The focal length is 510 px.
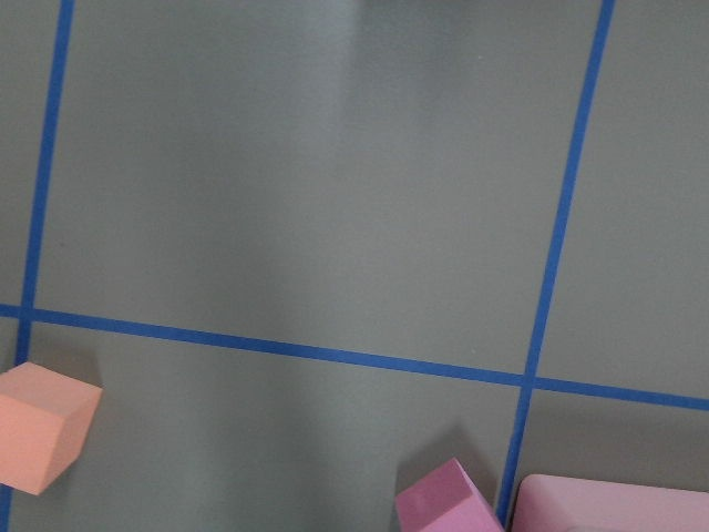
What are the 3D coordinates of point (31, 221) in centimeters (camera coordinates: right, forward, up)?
(-24.7, 39.0, 3.3)

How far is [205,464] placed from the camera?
415 mm

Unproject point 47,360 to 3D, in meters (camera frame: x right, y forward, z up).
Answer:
(-0.242, 0.401, -0.076)

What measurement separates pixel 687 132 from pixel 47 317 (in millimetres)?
526

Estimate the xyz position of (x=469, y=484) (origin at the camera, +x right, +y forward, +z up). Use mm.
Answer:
(85, 379, -164)

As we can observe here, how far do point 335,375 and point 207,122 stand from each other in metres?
0.221

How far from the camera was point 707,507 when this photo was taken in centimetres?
40.8

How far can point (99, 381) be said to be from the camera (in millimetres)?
404

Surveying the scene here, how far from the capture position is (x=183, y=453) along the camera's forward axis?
413 mm

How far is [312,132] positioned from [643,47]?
266mm

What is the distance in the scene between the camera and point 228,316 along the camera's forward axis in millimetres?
404

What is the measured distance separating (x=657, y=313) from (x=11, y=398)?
1.612 ft

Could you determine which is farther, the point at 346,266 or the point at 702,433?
the point at 702,433

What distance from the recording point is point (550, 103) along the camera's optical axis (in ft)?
1.307

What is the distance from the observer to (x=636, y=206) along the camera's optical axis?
16.14 inches

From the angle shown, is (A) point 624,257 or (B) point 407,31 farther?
(A) point 624,257

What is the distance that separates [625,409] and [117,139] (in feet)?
1.516

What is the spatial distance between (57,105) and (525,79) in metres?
0.357

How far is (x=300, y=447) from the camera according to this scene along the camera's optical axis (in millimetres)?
418

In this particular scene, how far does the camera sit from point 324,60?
38.7 centimetres

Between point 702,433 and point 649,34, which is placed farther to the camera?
point 702,433
